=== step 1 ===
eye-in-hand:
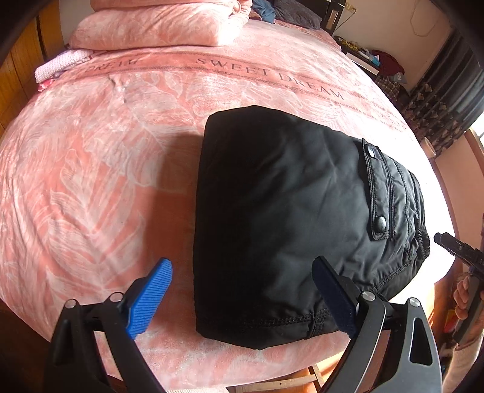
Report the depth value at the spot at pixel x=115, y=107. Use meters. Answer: ~0.247 metres
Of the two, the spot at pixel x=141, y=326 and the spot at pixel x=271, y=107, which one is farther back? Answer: The spot at pixel x=271, y=107
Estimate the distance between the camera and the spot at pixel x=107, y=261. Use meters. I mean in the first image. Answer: ~0.162 metres
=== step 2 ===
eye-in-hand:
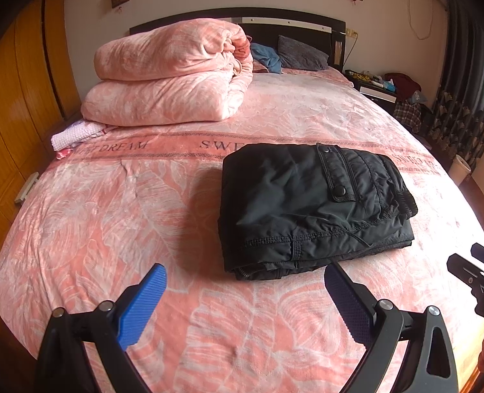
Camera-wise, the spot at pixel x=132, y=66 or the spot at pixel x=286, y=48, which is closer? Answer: The spot at pixel x=132, y=66
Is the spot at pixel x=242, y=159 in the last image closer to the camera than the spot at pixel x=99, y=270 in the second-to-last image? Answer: No
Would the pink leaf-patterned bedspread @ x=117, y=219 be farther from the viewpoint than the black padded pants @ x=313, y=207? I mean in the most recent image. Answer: Yes
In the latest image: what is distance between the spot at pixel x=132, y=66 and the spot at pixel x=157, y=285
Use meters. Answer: ~0.716 metres
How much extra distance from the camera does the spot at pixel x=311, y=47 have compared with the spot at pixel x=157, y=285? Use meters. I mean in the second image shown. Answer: ~1.144 metres
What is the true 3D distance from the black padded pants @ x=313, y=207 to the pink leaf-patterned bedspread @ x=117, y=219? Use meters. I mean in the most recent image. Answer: ~0.358 metres
